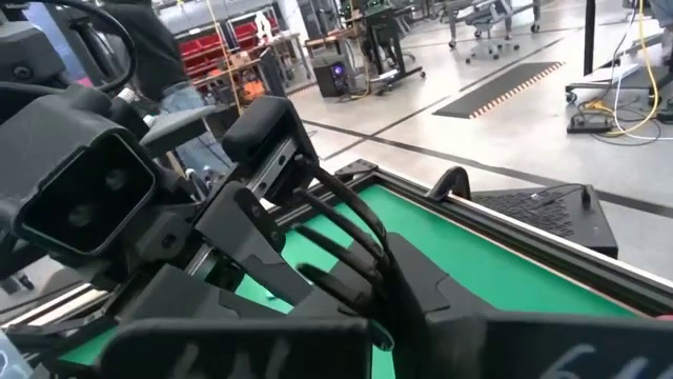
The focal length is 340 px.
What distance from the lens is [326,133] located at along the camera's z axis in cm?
330.8

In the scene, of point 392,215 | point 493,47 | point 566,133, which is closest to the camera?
point 392,215

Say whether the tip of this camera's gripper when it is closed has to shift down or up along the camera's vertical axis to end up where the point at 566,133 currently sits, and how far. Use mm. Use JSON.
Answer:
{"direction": "up", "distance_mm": 383}

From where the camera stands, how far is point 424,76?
13.068 feet

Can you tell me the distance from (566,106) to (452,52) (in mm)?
2451

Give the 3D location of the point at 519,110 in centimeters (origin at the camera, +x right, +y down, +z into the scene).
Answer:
(138.3, -62.1, 262.7)

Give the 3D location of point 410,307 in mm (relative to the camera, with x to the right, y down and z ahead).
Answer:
(15, 25, 71)

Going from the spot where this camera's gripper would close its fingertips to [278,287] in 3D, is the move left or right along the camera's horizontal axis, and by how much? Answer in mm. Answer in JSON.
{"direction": "left", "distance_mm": 38}

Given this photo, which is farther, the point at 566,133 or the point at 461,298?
the point at 566,133

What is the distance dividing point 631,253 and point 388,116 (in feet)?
7.198

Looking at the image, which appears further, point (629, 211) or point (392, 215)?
point (629, 211)

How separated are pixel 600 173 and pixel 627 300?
6.055ft

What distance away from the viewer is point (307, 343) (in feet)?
0.113

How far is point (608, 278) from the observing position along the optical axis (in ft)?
0.941

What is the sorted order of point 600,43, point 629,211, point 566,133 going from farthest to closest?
point 600,43
point 566,133
point 629,211

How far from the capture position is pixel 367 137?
2961mm

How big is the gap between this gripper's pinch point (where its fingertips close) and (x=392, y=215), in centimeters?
36.6

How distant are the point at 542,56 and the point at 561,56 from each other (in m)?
0.190

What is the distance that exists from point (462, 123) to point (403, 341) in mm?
2822

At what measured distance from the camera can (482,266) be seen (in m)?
0.350

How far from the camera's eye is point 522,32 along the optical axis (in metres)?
4.337

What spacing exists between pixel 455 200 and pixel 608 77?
8.613 ft

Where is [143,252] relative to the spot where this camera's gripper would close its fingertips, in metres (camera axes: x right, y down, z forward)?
(-0.094, 0.007, 0.033)

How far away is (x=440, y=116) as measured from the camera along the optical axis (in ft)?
9.587

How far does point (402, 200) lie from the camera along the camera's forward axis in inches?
19.50

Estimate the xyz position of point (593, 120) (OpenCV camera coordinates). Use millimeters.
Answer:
(1615, -447, 2164)

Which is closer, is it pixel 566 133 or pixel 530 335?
pixel 530 335
